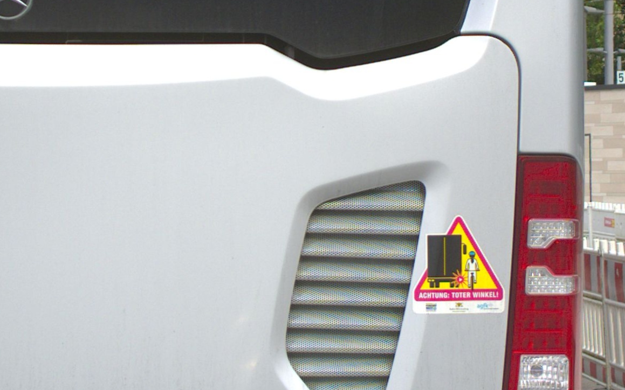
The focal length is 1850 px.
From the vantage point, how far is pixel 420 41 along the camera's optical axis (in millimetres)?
3879

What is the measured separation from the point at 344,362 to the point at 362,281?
0.56ft

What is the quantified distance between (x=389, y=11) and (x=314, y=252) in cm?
52

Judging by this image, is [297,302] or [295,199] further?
[295,199]

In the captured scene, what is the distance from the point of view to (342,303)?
3.82 meters

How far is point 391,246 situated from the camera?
391 centimetres

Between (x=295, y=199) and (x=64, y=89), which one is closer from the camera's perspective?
(x=64, y=89)

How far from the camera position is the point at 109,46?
3.79 m

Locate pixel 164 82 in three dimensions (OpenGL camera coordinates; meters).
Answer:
(-0.30, 0.23, -3.79)

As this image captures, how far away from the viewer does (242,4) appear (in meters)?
3.85

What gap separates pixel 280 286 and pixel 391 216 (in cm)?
29

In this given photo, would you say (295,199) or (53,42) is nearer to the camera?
(53,42)

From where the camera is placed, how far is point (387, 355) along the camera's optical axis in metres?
3.88

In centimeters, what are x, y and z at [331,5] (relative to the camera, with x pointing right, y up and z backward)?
(4, 40, -389)

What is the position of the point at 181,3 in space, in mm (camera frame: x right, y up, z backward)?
(-270, 393, -3812)

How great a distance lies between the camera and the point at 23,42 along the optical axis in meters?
3.81

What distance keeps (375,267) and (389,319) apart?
12 cm

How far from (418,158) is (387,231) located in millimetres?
168

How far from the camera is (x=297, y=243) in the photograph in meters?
3.80

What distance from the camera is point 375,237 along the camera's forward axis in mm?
3895

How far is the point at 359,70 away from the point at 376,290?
1.56ft
